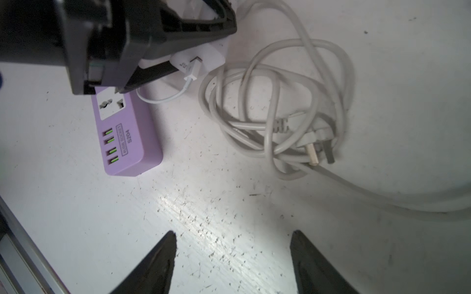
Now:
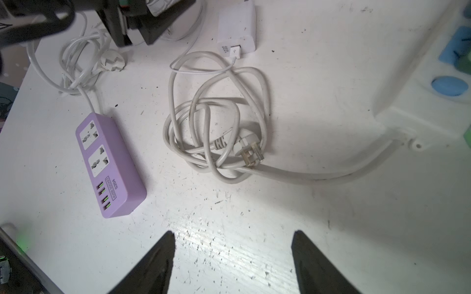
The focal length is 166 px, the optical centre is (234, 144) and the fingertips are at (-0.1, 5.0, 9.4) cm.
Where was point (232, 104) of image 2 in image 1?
[309, 83]
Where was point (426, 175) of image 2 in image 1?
out of view
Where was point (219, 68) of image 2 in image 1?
[293, 31]
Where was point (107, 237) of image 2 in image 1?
[102, 195]
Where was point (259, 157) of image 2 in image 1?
[328, 159]
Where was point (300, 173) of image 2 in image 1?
[369, 190]
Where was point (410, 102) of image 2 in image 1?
out of view
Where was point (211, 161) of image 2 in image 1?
[270, 146]
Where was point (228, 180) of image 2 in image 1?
[280, 174]
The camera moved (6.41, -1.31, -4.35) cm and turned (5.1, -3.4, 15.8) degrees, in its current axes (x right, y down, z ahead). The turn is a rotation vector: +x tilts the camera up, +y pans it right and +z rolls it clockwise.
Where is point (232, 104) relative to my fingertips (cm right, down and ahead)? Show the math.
Match in image 1: (309, 83)
Lens distortion: small
Corrected for the turn = (309, 83) rotated by (-5.1, 3.4, -15.8) degrees = (301, 79)
Shift in x = 301 - 232 = 69 px
Pixels from centre = 301 - 234 = 67 px
Depth = (focal length · move right - pixels from centre · move ahead) / shift = (166 · 6.41 - 67 · (-4.35)) / 69 = (1064.06 - (-291.45)) / 69 = 1355.51 / 69 = 19.6 cm
Right of the camera ≈ -0.3 cm
Down from the camera ≈ -4.5 cm
Offset = (right, down, depth) - fingertips = (-0.3, -4.5, 19.6) - (-0.1, 5.0, 9.4) = (-0.2, -9.5, 10.2) cm
If I closed now, would that point be between the fingertips? no
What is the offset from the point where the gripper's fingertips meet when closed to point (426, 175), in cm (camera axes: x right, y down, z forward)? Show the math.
Match in image 1: out of view, so can't triangulate
Depth ≈ 15.0 cm
Right of the camera ≈ 17.5 cm
Down from the camera ≈ 2.6 cm
Offset = (right, down, depth) - fingertips = (17.5, 2.6, 15.0) - (-0.1, 5.0, 9.4) = (17.6, -2.4, 5.6) cm
If I closed now, would that point be between the fingertips? no
